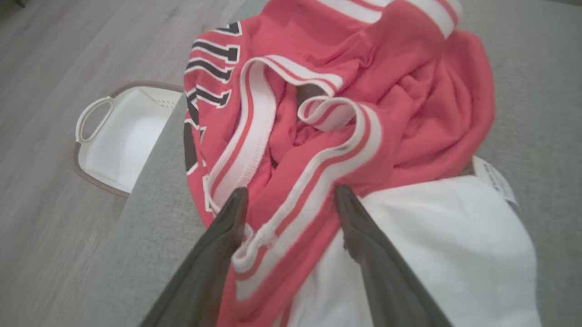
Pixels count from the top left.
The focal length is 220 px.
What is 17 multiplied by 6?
It's 102.

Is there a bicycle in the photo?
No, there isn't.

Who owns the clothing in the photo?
The photo can't tell us that.

what depth is the spot at 455,63 at
Don't use digits.
eleven centimetres

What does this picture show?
Two dark gripper fingers are over a crumpled red garment with white stripes and a piece of white fabric on a grey surface, with a white container on the floor beside it.

Depth reading at the white basket seen at 118,136? Don't use digits.
forty-nine centimetres

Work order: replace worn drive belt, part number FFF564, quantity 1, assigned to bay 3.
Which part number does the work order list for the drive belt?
The work order lists part number FFF564.

